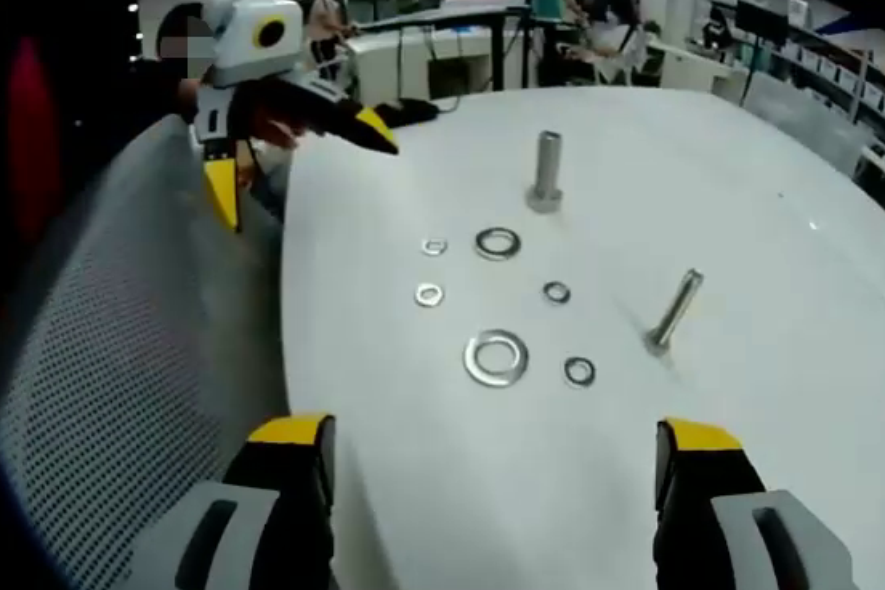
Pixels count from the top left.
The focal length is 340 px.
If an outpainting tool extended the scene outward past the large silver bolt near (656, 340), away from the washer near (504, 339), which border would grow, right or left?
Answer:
Right
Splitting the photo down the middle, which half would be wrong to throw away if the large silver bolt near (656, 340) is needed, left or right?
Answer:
Right
